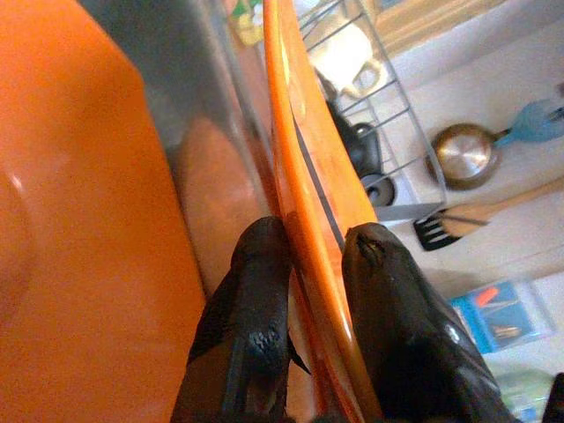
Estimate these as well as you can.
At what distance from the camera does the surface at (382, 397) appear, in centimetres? About 6.4 cm from the camera.
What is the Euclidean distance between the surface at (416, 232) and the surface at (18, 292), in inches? The distance is about 30.5 in.
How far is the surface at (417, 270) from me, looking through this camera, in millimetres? I'd say 72 mm.
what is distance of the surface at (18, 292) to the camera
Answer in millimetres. The camera is 139 mm from the surface at (18, 292).
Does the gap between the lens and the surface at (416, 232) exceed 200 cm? no
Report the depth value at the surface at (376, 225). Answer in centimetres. 8.9 cm from the camera.
